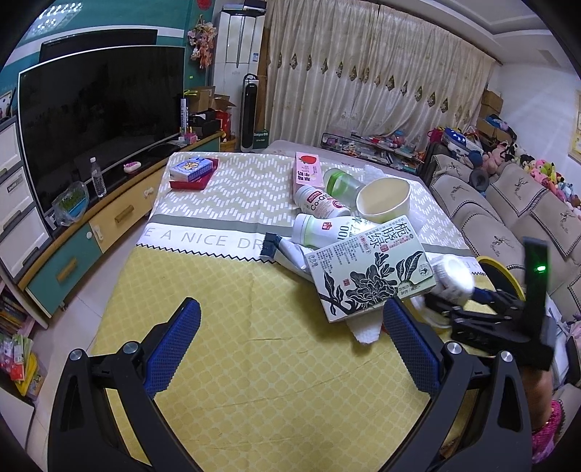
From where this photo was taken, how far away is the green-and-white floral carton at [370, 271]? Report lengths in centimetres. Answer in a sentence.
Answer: Seen from the camera, the green-and-white floral carton at [370, 271] lies at a depth of 20.3 centimetres.
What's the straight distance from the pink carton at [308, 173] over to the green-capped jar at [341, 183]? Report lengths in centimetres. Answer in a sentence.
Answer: The vector from the pink carton at [308, 173] to the green-capped jar at [341, 183] has a length of 6.3 centimetres.
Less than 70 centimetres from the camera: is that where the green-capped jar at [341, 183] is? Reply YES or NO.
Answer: YES
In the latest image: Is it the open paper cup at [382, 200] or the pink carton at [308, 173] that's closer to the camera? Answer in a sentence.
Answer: The open paper cup at [382, 200] and the pink carton at [308, 173] differ in depth, and the closer of them is the open paper cup.
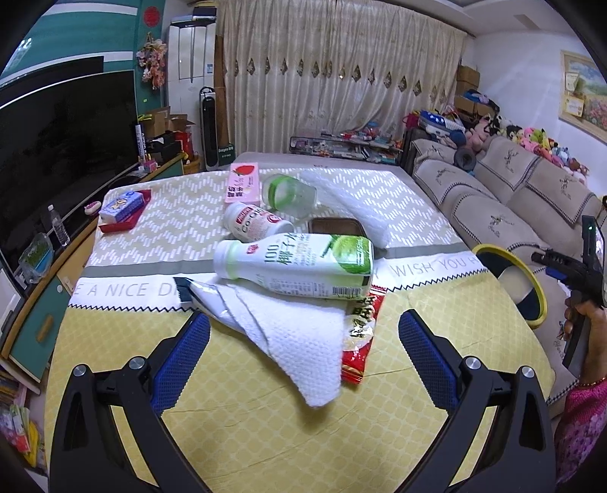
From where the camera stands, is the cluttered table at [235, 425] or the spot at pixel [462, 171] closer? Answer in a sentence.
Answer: Out of the cluttered table at [235, 425] and the spot at pixel [462, 171], closest to the camera is the cluttered table at [235, 425].
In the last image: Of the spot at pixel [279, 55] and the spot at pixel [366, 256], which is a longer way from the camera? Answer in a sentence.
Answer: Comparing the spot at pixel [366, 256] and the spot at pixel [279, 55], the more distant object is the spot at pixel [279, 55].
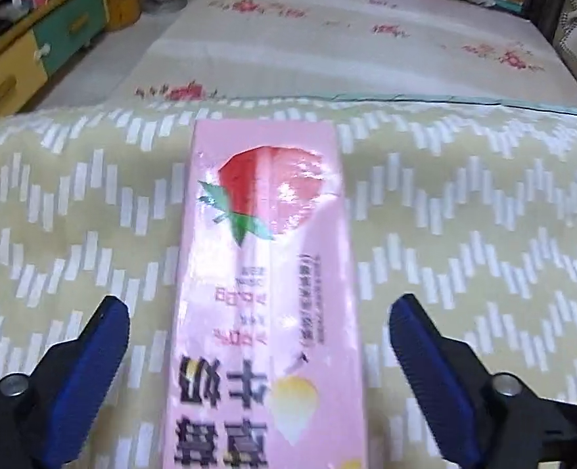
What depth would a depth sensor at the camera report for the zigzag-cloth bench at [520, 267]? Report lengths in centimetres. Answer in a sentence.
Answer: The camera is separated from the zigzag-cloth bench at [520, 267] by 16.4 centimetres.
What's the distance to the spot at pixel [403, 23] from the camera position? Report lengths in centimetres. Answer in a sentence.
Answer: In camera coordinates, the spot at pixel [403, 23] has a depth of 149.5 centimetres.
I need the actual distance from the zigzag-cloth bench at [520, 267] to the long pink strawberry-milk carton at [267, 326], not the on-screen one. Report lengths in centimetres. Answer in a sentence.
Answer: From the zigzag-cloth bench at [520, 267] to the long pink strawberry-milk carton at [267, 326] it is 13.0 centimetres.
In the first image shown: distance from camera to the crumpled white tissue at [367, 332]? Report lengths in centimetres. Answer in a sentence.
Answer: The z-distance from the camera to the crumpled white tissue at [367, 332] is 19.6 centimetres.
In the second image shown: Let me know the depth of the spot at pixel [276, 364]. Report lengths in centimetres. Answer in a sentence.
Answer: Relative to the camera, the spot at pixel [276, 364] sits at a depth of 17.5 centimetres.
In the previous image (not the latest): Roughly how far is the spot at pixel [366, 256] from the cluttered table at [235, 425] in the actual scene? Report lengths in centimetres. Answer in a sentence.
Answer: Between the spot at pixel [366, 256] and the cluttered table at [235, 425], the distance is 17.3 centimetres.
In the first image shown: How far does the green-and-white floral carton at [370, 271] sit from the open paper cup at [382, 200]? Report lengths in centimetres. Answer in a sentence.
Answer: Taking depth into account, the open paper cup at [382, 200] and the green-and-white floral carton at [370, 271] are 12.5 centimetres apart.
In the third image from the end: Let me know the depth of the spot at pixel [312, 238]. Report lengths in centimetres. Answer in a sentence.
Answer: From where the picture was taken, the spot at pixel [312, 238] is about 27.6 centimetres away.
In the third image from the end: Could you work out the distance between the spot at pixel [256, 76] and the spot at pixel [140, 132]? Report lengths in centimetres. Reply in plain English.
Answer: Straight-line distance, the spot at pixel [256, 76] to the spot at pixel [140, 132]: 137.1 centimetres.
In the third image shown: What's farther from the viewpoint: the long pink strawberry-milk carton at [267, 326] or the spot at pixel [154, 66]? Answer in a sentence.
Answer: Given the long pink strawberry-milk carton at [267, 326] and the spot at pixel [154, 66], the farther one from the lens is the spot at pixel [154, 66].
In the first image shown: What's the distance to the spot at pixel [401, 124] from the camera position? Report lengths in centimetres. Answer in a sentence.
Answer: The camera sees the spot at pixel [401, 124] at a depth of 233.6 centimetres.
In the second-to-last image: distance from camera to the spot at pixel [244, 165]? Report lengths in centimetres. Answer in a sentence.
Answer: Measured from the camera, the spot at pixel [244, 165] is 37.6 centimetres away.
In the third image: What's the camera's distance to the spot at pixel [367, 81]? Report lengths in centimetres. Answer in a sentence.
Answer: The distance between the lens and the spot at pixel [367, 81] is 117.9 centimetres.
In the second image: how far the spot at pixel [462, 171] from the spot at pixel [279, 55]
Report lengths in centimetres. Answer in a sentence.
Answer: The distance of the spot at pixel [462, 171] from the spot at pixel [279, 55] is about 228.5 centimetres.
